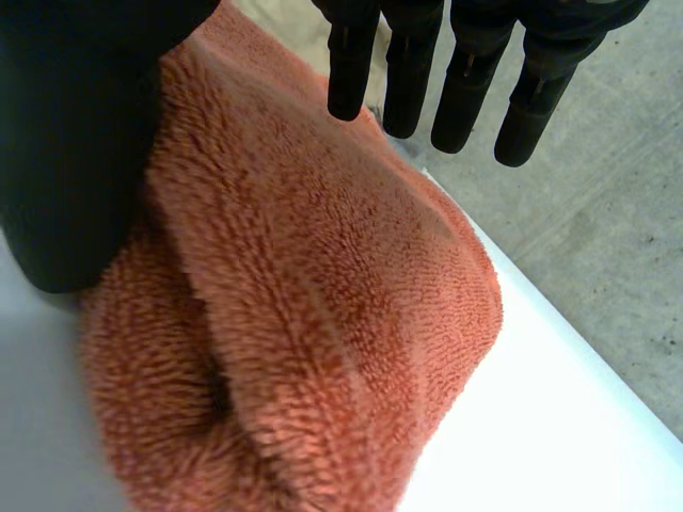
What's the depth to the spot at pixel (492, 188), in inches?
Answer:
about 26.9 inches
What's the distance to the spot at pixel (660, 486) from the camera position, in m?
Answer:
about 0.298 metres
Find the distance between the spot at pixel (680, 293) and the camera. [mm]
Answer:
about 532 millimetres
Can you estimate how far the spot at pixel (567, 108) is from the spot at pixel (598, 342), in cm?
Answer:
about 34.7 centimetres
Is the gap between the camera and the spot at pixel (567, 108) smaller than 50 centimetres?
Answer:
no
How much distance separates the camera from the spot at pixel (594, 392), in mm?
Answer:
about 380 millimetres
